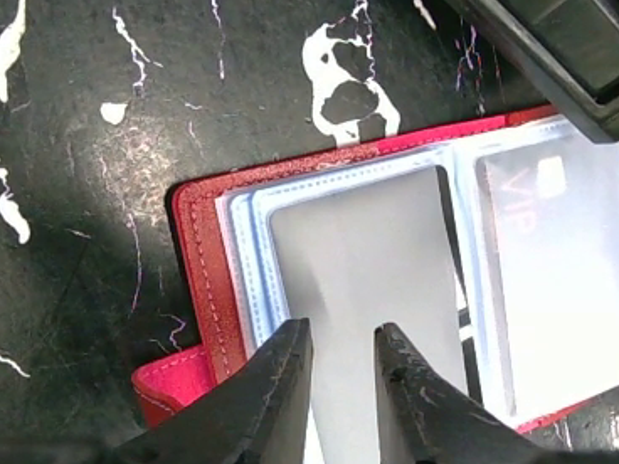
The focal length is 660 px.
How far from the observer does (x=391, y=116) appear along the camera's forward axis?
18.7 cm

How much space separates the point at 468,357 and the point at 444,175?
5.5 cm

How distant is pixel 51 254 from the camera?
0.509ft

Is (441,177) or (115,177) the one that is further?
(441,177)

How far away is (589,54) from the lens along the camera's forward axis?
0.149 meters

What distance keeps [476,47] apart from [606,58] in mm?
52

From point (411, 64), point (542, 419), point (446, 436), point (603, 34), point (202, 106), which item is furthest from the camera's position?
point (542, 419)

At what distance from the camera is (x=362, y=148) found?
180 mm

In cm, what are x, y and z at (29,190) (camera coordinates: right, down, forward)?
(-6.3, -0.9, 15.2)

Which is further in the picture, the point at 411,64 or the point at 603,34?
the point at 411,64

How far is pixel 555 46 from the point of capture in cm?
15.0

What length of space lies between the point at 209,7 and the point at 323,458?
12.1 centimetres

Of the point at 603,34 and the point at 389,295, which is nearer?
the point at 603,34

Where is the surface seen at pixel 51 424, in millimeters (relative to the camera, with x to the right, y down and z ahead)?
(-62, 46, 159)

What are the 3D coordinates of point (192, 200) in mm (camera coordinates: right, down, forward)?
(-28, -7, 162)

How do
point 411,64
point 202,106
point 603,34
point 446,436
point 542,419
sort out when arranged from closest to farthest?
point 446,436 → point 603,34 → point 202,106 → point 411,64 → point 542,419

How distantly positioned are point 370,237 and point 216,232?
4.1 cm

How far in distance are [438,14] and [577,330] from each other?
11.0cm

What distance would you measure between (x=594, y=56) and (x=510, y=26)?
0.021 metres

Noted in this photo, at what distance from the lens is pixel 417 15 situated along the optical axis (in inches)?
7.34

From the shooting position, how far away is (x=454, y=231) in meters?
0.185

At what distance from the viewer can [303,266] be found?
0.553 ft

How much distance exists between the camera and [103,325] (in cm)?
16.1
